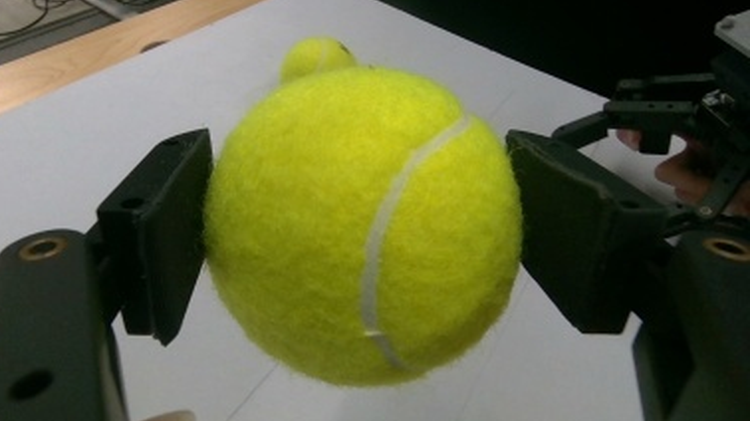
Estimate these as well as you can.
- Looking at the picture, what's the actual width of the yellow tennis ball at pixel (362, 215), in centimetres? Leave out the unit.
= 5.4
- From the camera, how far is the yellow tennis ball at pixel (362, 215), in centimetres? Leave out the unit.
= 6.0
